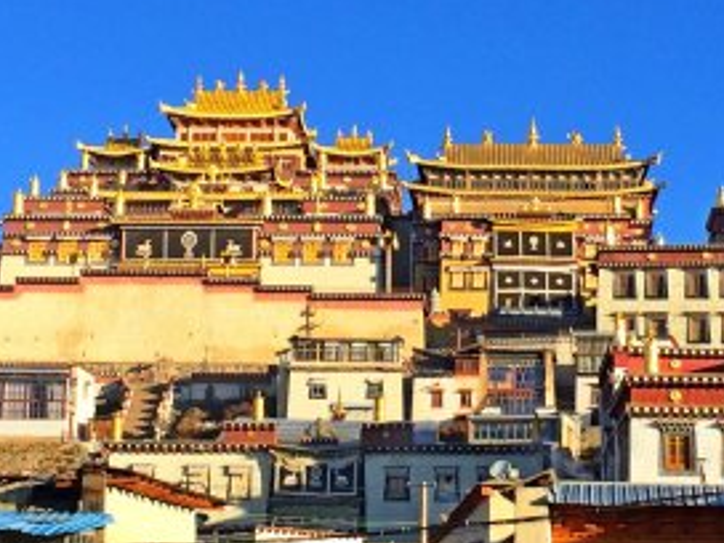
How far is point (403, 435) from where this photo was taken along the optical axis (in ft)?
219

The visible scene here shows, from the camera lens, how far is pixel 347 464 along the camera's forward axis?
6594 centimetres

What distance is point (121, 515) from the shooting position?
37.0 metres

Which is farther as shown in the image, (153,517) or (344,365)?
(344,365)

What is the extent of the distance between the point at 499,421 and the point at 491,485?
98.1 feet

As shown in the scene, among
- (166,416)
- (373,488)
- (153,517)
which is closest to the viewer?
(153,517)

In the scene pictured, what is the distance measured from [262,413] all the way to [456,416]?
851 centimetres

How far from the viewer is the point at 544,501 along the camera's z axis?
1430 inches

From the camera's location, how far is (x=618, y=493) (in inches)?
1463

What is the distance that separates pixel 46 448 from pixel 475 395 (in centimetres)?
1917

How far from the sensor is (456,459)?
215 ft

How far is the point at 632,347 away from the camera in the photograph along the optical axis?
66.0 meters

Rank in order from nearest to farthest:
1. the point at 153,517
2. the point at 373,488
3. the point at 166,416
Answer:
the point at 153,517 < the point at 373,488 < the point at 166,416

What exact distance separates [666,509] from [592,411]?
40.7 metres

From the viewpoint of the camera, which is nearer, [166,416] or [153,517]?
[153,517]

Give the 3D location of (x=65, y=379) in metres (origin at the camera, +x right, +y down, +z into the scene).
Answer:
(-12.81, 4.63, 76.45)

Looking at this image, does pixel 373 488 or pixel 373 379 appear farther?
pixel 373 379

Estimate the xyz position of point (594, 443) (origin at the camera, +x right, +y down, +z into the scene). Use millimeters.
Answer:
(9383, 6898, 70493)

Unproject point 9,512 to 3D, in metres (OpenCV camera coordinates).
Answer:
(-7.41, 5.05, 37.49)

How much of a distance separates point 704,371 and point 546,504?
79.7 ft

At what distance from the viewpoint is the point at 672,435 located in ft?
172

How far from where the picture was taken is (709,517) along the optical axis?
36.5 m

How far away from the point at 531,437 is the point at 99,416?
2235 cm
